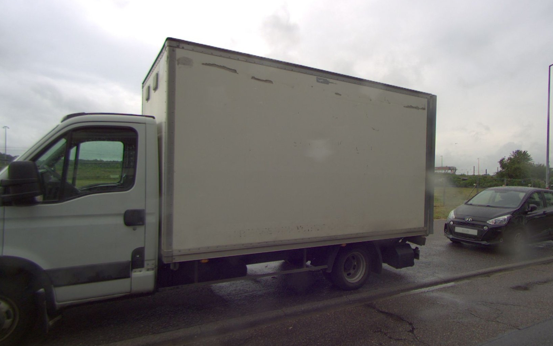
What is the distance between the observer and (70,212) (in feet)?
10.6

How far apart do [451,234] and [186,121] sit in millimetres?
6960

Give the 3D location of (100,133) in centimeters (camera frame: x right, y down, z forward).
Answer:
(-172, -37, 338)

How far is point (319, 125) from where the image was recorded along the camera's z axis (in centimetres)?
436

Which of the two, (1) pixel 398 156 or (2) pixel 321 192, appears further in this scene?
(1) pixel 398 156

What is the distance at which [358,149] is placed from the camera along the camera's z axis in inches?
184

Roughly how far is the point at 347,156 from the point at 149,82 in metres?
2.65

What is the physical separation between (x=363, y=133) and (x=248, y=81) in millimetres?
1843

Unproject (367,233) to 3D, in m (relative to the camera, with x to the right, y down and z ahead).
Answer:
(1.29, 0.83, 4.69)

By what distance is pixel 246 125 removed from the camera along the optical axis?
3.89 meters

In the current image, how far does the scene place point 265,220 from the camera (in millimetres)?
4012

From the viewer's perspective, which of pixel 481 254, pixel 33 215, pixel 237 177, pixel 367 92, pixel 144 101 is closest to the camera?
pixel 33 215

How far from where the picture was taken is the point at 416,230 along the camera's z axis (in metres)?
5.36

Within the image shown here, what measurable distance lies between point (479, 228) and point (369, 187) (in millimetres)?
4438

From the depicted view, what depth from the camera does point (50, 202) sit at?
10.3ft

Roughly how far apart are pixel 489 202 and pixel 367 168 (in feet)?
21.9

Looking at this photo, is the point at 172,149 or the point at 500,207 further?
the point at 500,207

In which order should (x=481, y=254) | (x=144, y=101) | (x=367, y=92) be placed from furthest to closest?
(x=481, y=254) > (x=367, y=92) > (x=144, y=101)

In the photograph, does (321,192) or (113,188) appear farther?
(321,192)

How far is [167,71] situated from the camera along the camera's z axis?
11.6ft

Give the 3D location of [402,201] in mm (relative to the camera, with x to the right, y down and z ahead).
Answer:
(1984, 438, 5156)

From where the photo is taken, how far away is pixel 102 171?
3434 millimetres

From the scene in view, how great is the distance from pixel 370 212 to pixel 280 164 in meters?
1.65
